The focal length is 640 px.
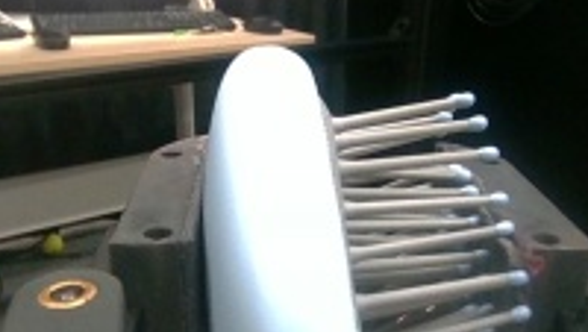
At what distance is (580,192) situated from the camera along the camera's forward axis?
1313 mm

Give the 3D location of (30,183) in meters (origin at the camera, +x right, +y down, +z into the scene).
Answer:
(-0.656, 0.046, 1.593)

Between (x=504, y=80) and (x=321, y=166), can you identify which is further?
(x=504, y=80)

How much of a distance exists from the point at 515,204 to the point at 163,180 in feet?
0.179

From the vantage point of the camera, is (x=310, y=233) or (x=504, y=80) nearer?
(x=310, y=233)

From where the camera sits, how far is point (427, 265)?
92 millimetres

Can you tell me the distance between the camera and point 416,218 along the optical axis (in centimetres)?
10.1

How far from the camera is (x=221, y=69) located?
1.216 m

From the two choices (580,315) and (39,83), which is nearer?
(580,315)

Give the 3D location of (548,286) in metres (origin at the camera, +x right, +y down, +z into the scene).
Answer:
(0.034, 0.016, 0.084)

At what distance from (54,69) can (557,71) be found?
3.181 ft

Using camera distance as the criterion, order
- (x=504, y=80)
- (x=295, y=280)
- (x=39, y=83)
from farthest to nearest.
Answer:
(x=504, y=80) → (x=39, y=83) → (x=295, y=280)

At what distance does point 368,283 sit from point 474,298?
15 millimetres

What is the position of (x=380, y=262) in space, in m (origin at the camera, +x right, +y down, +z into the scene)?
(0.013, 0.014, 0.092)

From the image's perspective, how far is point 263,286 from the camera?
0.248 feet

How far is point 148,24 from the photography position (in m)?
1.446

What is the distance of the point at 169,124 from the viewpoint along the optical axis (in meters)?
1.938

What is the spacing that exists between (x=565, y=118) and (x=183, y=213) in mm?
1368

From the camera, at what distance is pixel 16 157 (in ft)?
5.597

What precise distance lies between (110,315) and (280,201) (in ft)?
0.083

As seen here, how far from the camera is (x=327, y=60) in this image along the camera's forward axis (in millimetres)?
1346

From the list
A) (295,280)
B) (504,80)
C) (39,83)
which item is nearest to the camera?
(295,280)
